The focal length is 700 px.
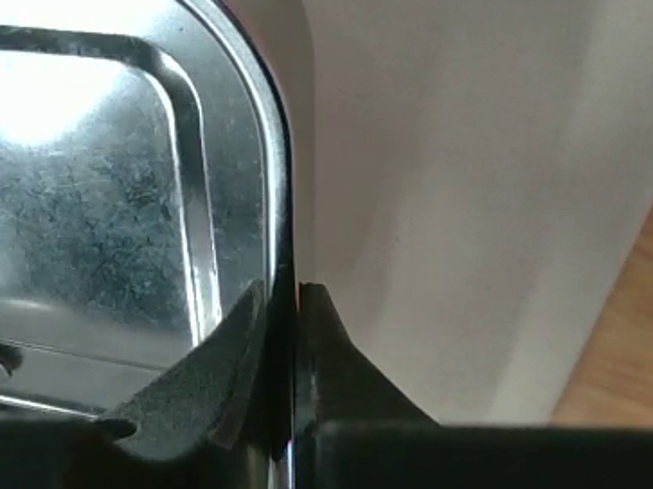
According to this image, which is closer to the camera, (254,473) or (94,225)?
(254,473)

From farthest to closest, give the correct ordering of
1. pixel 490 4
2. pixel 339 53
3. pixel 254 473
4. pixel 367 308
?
pixel 367 308 > pixel 339 53 > pixel 490 4 > pixel 254 473

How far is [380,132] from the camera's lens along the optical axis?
0.172 meters

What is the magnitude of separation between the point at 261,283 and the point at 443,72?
0.063 meters

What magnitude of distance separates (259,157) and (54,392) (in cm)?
10.3

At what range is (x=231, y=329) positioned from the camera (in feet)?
0.373

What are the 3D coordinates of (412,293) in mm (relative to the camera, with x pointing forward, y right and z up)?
(191, 23, -13)

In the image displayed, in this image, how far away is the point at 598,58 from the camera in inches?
5.61

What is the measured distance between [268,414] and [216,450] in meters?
0.046

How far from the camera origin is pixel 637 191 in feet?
0.498

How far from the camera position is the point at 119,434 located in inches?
2.75

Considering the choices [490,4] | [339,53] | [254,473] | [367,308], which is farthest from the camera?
[367,308]

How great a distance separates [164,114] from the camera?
0.145m

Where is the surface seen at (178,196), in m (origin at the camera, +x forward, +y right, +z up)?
(0.156, -0.033, 0.011)

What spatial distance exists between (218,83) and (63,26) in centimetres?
3.4

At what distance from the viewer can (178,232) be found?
0.161 metres

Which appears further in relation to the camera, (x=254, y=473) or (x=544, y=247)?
(x=544, y=247)

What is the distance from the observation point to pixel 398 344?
20.1cm

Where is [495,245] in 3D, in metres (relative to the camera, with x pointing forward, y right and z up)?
(0.173, 0.042, 0.000)

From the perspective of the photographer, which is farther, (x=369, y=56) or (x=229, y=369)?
(x=369, y=56)

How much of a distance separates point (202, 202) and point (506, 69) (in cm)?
7.3

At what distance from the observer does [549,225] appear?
0.164 m

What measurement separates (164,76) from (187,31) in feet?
0.041
